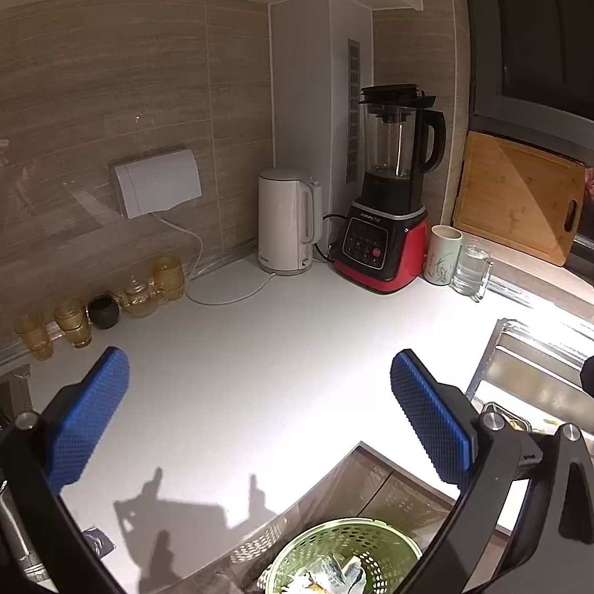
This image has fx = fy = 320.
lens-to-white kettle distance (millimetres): 737
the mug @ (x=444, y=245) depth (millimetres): 699
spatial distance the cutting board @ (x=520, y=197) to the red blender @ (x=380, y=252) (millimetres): 479
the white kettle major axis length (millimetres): 265
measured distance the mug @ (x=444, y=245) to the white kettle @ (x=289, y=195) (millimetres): 400
